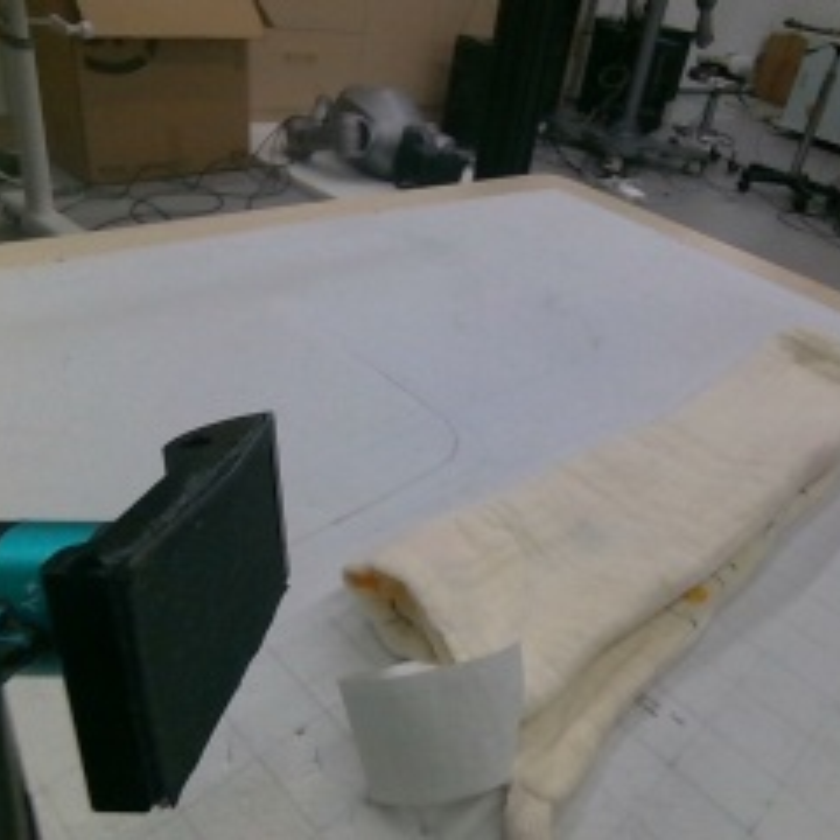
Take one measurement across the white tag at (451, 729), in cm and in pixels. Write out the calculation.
Real span ≈ 3.8 cm
Endpoints: (359, 743), (518, 719)
Span in pixels = sqrt((518 - 359)^2 + (743 - 719)^2) = 161 px
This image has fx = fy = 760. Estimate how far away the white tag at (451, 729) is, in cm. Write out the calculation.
Depth = focal length * real span / span in pixels = 760 * 3.8 / 161 = 17.9 cm
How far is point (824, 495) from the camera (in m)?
0.323
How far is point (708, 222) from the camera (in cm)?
300.3
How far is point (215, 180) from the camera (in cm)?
233.5
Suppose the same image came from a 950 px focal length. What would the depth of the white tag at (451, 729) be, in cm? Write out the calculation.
Depth = focal length * real span / span in pixels = 950 * 3.8 / 161 = 22.4 cm
